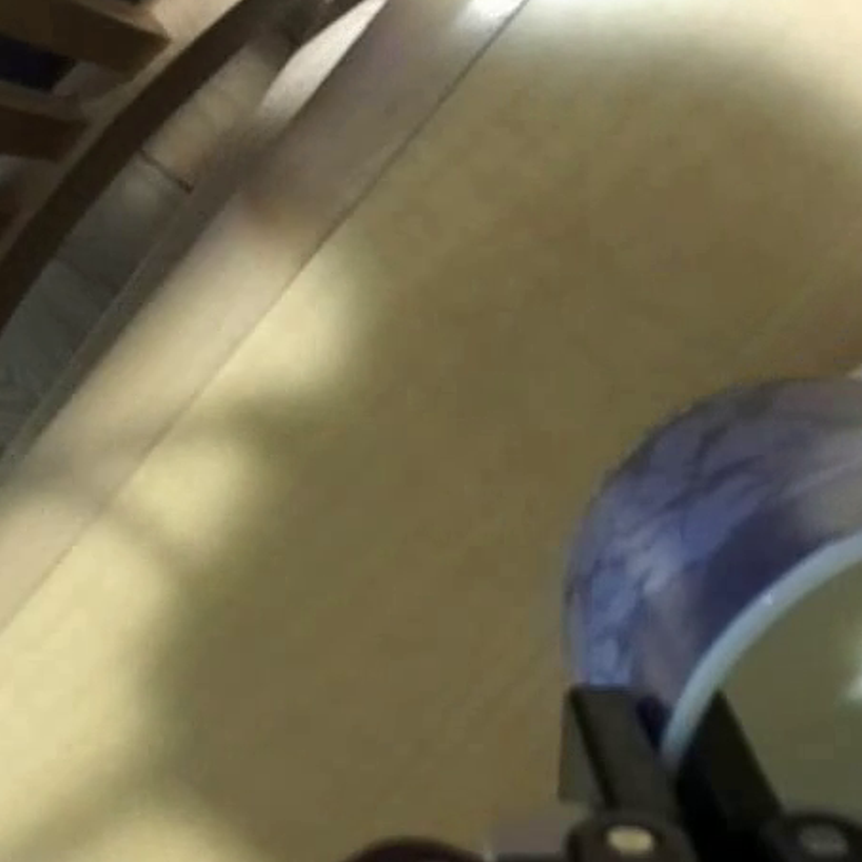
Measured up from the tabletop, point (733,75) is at 0 cm.
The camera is 35 cm above the tabletop.
